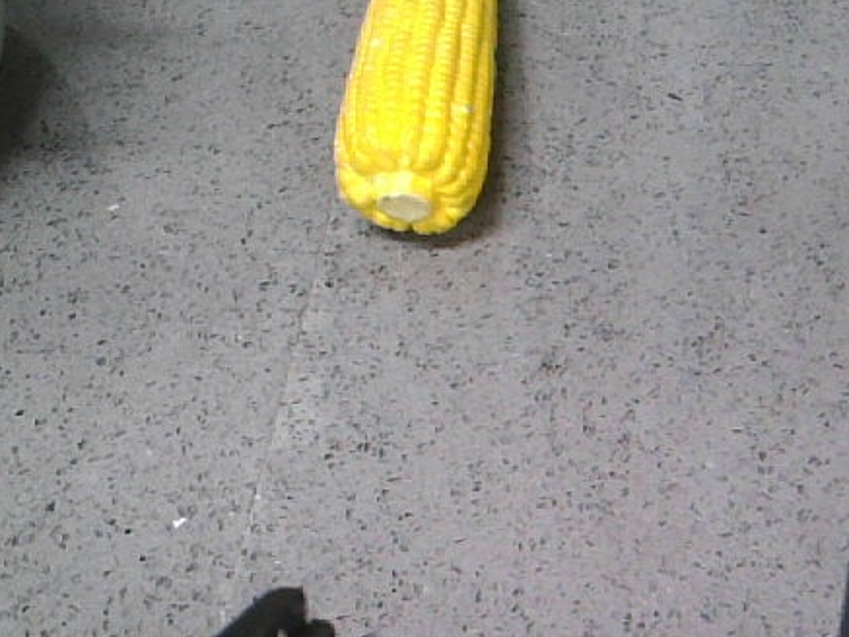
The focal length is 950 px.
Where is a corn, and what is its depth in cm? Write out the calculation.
Position in the image: (418, 100)
Edge pixels: (347, 80), (493, 92)
Span in pixels = sqrt((493 - 347)^2 + (92 - 80)^2) = 146 px
Physical span ≈ 4.9 cm
Distance = focal length * physical span / span in pixels = 950 * 4.9 / 146 = 31.9 cm
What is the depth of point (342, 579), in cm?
27.1
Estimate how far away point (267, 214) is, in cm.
34.8
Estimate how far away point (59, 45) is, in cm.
40.0
